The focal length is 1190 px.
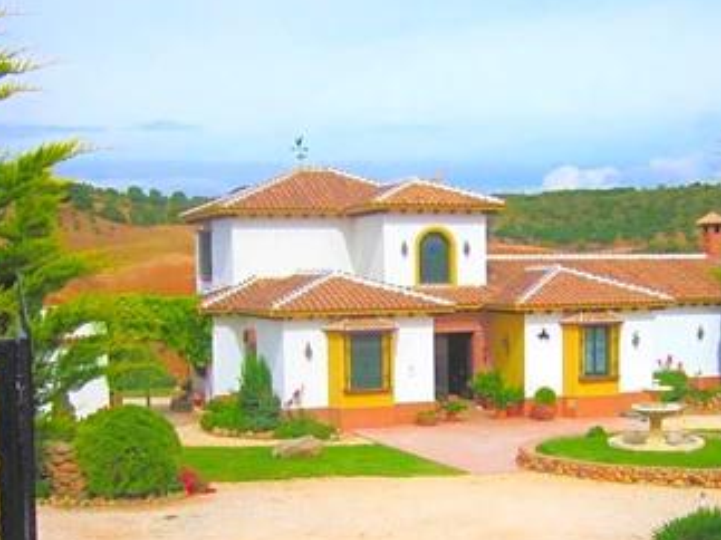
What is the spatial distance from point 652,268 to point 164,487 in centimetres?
2006

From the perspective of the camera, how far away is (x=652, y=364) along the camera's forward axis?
31.4 m

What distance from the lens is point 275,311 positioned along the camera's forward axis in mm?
27654

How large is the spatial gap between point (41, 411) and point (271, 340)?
16.9m

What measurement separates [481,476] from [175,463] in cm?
554

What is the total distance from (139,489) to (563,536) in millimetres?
6964

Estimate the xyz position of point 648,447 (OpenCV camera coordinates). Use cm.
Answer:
(556, 341, 2243)

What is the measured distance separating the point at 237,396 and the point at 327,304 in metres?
3.15

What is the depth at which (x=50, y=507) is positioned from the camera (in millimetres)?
18115

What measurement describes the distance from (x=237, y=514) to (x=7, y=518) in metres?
10.7

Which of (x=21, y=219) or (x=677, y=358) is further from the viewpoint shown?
(x=677, y=358)

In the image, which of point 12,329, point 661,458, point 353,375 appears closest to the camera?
point 12,329

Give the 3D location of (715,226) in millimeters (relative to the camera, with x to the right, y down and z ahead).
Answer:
(11424, -1411, 37848)

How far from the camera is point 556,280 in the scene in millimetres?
30727

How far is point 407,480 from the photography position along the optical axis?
799 inches

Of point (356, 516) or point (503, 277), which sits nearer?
point (356, 516)

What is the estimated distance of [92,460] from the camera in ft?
60.5

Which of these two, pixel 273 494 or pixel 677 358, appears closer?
pixel 273 494

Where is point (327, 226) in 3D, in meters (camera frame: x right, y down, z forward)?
(-0.90, -1.17, 32.92)

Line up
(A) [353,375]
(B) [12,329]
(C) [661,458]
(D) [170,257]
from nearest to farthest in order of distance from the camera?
(B) [12,329] → (C) [661,458] → (A) [353,375] → (D) [170,257]

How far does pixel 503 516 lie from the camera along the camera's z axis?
16.6 meters

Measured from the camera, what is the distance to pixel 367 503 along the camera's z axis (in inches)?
706

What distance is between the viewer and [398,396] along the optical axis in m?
28.7
